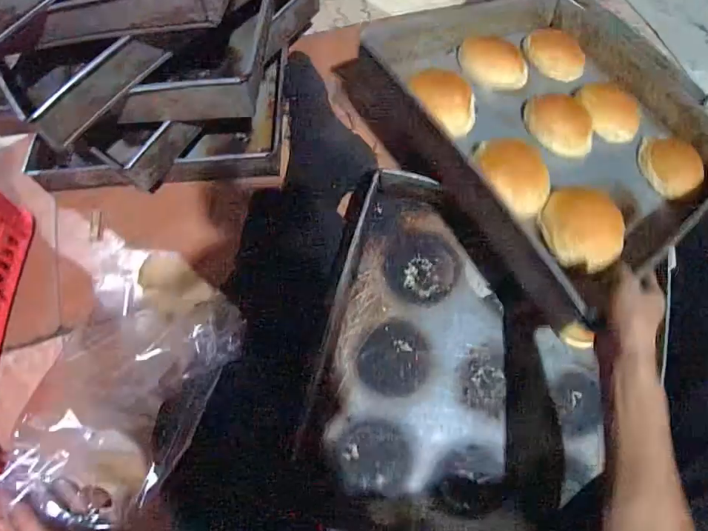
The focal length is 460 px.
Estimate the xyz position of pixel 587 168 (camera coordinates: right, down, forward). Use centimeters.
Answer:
(29.2, -11.8, 51.6)

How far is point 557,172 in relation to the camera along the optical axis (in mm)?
512

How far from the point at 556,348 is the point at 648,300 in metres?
0.20

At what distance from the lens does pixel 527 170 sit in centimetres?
47.6

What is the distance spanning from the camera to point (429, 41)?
567mm

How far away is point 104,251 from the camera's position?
575 mm

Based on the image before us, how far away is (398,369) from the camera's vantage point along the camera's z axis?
520 mm

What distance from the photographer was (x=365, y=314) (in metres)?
0.53

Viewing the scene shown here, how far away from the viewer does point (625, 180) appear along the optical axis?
519mm

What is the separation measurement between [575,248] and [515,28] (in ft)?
1.22

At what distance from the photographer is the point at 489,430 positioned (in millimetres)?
495

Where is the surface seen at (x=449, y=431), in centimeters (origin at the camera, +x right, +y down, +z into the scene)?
(10.8, 18.9, 49.5)

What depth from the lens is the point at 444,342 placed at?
0.53 m

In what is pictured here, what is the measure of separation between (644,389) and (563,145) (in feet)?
1.09

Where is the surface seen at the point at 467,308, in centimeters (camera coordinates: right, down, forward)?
(13.6, 5.1, 54.0)

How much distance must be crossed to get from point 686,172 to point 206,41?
0.66 meters

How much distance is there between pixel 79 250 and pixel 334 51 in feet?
1.67
